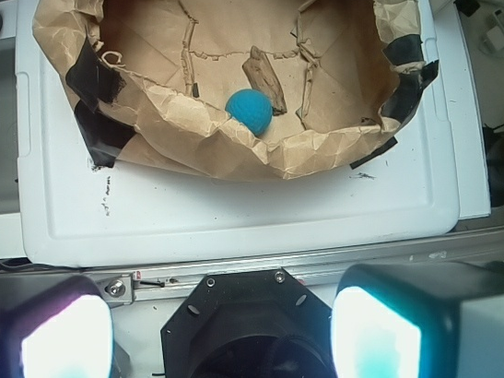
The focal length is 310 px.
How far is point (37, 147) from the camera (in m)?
0.28
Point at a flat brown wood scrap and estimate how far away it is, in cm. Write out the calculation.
Pixel: (263, 80)
Edge pixels: (250, 52), (279, 114)
Span in pixels = sqrt((279 - 250)**2 + (114 - 52)**2) = 68 px
Actual span ~ 6.7 cm
Depth = focal length * actual span / span in pixels = 310 * 6.7 / 68 = 30.5 cm
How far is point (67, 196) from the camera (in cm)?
27.9
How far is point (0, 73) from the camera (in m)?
0.28
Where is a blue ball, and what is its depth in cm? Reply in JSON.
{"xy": [249, 110], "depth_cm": 25.4}
